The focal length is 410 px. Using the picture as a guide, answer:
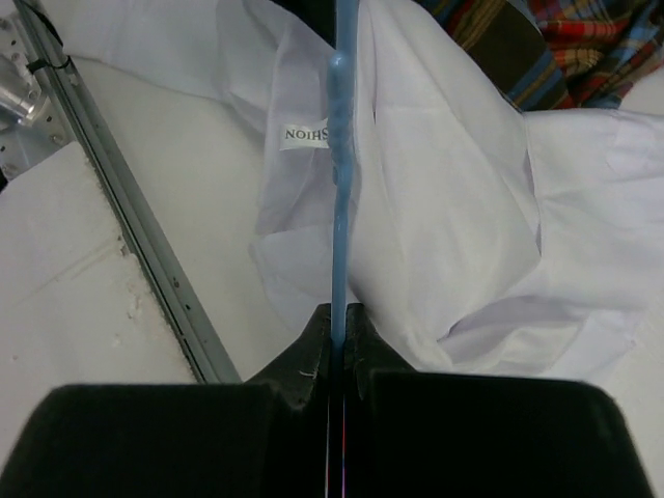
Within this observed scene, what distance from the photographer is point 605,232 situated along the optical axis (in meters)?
0.29

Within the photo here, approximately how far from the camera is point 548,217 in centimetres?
28.0

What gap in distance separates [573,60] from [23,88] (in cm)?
53.0

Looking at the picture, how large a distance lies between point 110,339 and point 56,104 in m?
0.27

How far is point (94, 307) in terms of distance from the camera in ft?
1.27

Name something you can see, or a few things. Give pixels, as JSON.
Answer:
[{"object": "hanger", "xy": [340, 156]}]

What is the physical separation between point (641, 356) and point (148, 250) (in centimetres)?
43.9

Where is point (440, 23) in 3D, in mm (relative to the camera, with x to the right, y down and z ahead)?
(74, -163, 288)

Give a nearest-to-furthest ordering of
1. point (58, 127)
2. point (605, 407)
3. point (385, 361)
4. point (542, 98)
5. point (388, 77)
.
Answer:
point (605, 407) → point (385, 361) → point (388, 77) → point (542, 98) → point (58, 127)

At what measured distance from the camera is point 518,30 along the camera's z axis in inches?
10.74

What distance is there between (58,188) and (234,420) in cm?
48.5

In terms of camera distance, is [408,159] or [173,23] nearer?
[408,159]

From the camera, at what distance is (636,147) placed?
0.29 metres

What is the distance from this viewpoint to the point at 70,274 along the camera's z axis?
1.305 feet

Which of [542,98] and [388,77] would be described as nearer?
[388,77]

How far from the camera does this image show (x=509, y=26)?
27.3cm

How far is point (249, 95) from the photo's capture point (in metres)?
0.41

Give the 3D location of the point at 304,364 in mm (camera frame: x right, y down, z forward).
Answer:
(-7, 25, 90)
